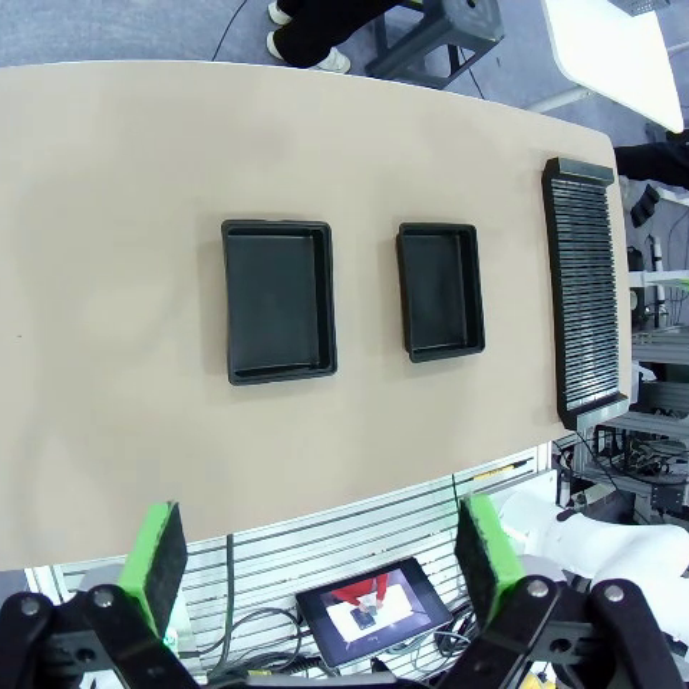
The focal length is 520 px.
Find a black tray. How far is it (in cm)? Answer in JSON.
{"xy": [277, 261], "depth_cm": 63.0}
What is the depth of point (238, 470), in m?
0.63
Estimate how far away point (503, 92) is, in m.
1.94
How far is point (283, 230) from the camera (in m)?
0.61
